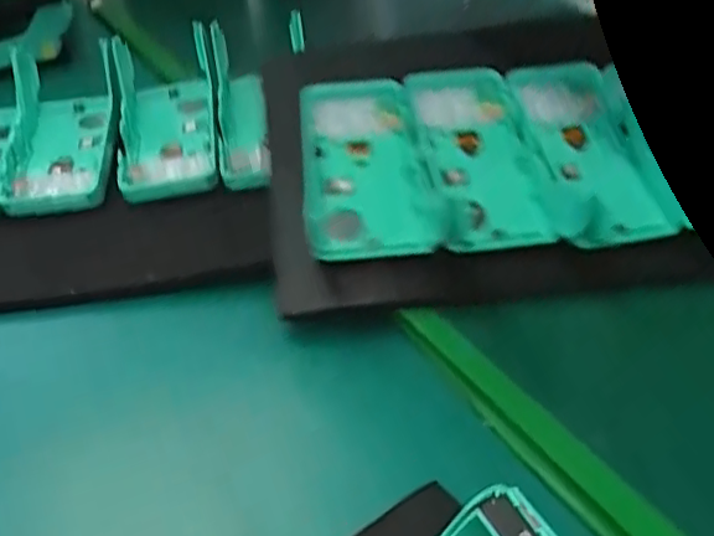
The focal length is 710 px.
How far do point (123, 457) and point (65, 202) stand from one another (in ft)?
0.62

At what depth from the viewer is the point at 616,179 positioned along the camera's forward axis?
1.604 ft

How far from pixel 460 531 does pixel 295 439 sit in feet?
0.74

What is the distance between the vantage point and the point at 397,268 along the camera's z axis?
0.45 meters

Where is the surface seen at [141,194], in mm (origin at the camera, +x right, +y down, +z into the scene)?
(-157, -54, 518)

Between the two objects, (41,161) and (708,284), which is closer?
(708,284)

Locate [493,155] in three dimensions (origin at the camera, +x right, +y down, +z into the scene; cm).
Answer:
(9.7, -7.9, 50.1)

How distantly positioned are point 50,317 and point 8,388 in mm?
57

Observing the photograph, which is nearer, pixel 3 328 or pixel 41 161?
pixel 3 328

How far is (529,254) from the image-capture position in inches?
17.92

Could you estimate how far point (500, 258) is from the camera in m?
0.45

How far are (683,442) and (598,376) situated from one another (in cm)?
9.4

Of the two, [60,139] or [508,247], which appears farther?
[60,139]

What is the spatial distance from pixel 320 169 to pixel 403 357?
141 mm

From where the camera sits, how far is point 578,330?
48.2 centimetres

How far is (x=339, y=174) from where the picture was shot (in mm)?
497

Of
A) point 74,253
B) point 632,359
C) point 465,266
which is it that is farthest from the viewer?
point 74,253

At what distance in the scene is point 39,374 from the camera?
18.75 inches

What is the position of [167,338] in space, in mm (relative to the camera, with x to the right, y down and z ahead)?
(-128, 47, 480)

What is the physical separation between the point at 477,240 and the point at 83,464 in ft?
1.02

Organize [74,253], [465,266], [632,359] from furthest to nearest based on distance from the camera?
[74,253], [632,359], [465,266]

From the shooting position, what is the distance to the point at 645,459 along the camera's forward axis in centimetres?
52.7

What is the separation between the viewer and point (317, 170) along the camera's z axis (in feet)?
1.60
